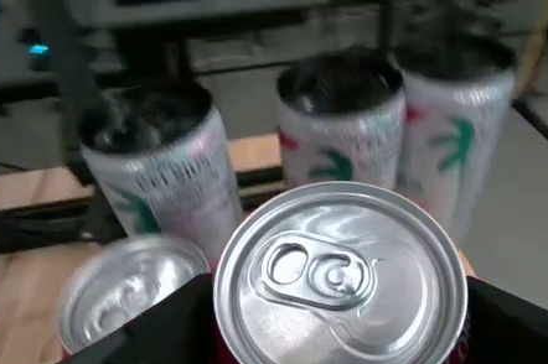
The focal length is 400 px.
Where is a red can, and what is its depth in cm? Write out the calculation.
Pixel: (337, 297)
Endpoints: (215, 313), (469, 313)
Apparent size = 469 - 215 = 254 px
Real size ≈ 5.5 cm
Distance from the camera = focal length × real size / apparent size = 400 × 5.5 / 254 = 8.7 cm
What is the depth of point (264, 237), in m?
0.098
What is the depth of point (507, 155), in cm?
194.8
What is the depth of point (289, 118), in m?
0.164
